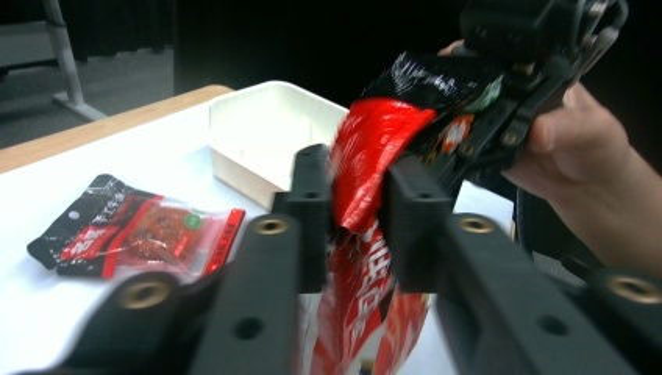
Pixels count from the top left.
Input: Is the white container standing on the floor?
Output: No, it's on the table.
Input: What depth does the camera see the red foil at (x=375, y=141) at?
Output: 10.0 cm.
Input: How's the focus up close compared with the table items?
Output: The nearest gripper parts are blurry, while the items on the table are somewhat clearer but still soft.
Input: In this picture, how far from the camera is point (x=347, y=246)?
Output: 9.7 cm.
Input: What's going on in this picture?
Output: A black gripper holds a red and black packet over a white table with another packet and a white container on it, while a hand at the right holds a second black device.
